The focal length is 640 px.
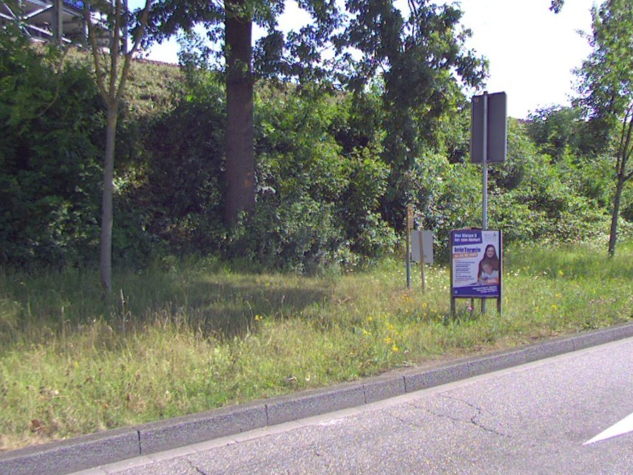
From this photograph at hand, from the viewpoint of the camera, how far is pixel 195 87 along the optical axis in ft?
53.7

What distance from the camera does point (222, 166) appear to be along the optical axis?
14787 mm

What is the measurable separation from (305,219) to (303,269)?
132 cm

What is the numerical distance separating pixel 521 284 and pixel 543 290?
605 millimetres

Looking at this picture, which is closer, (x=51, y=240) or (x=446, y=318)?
(x=446, y=318)

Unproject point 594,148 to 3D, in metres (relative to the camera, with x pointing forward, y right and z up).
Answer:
(28.78, 12.53, 3.87)

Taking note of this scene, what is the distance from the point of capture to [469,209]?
16450 mm

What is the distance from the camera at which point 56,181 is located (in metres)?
11.9

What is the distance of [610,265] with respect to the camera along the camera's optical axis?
599 inches

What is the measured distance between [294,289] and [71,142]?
607 centimetres

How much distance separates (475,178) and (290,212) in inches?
277

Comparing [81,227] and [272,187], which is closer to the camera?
[81,227]

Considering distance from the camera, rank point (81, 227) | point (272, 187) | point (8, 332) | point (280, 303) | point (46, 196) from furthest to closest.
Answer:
point (272, 187) > point (81, 227) > point (46, 196) > point (280, 303) > point (8, 332)

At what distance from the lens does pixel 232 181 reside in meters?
13.8

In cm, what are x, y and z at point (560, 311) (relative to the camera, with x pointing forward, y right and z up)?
(869, 331, -97)

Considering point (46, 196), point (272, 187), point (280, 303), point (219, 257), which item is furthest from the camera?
point (272, 187)

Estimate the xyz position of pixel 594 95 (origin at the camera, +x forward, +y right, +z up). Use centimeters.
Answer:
(3105, 1355, 663)

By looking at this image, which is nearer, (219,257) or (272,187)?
(219,257)

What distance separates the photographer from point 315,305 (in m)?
8.95

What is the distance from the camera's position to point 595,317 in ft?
27.9

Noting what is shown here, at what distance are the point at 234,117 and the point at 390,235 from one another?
4.63 m

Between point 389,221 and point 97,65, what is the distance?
9.26 meters

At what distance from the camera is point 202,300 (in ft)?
29.4
